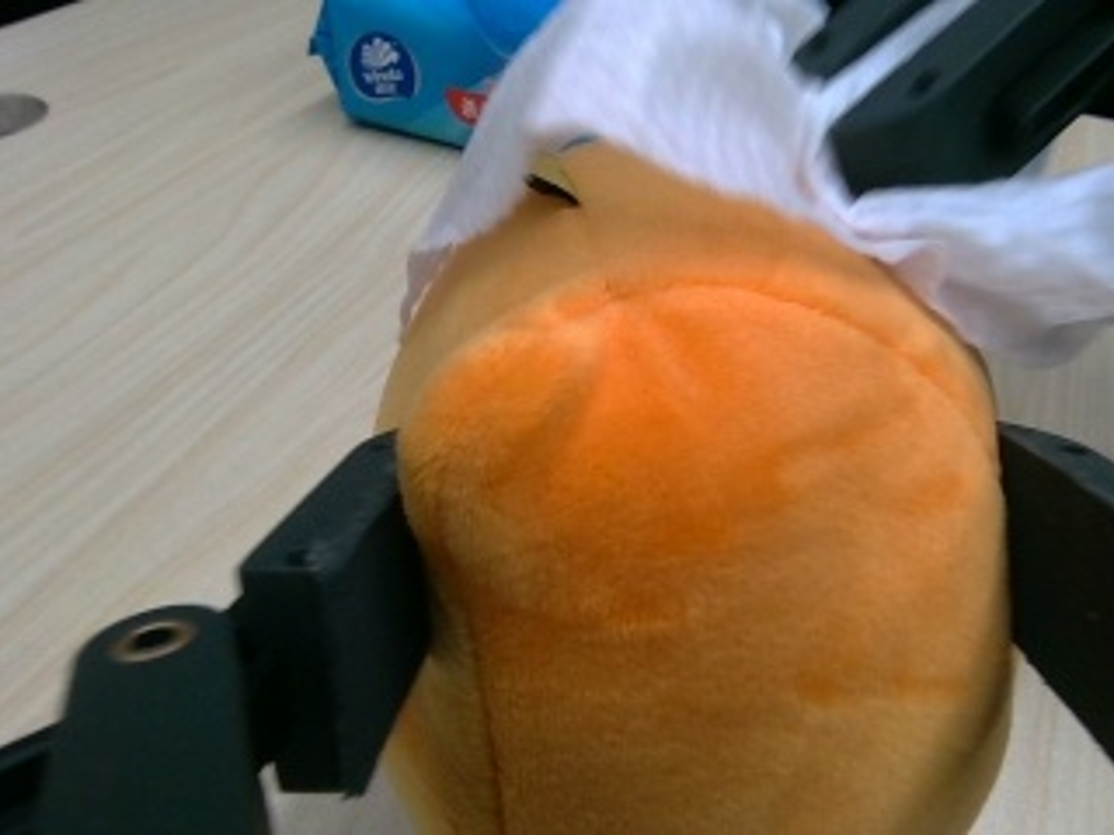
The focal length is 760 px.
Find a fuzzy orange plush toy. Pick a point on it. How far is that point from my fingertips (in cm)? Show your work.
Where the fingertips would meet: at (716, 461), depth ≈ 11.2 cm
Fuzzy orange plush toy: at (691, 412), depth ≈ 6.7 cm
Ahead = object depth - fingertip depth = 6.7 - 11.2 = -4.5 cm
Right of the fingertips ≈ -0.7 cm
Down from the fingertips ≈ -0.7 cm
Total distance = sqrt(ahead^2 + right^2 + down^2) = sqrt((-4.5)^2 + (-0.7)^2 + (-0.7)^2) = 4.6 cm
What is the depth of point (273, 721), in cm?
6.4
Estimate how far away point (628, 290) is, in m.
0.068
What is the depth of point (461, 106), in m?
0.310
